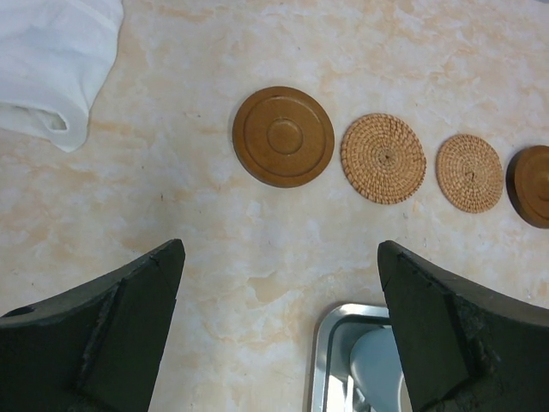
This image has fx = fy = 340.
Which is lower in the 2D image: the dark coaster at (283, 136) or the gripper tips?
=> the gripper tips
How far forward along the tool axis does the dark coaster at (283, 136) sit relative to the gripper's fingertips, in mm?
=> around 204 mm
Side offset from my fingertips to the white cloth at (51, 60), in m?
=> left: 0.206 m
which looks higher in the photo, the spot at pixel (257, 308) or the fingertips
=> the fingertips
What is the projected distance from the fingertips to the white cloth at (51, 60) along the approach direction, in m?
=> around 0.207 m
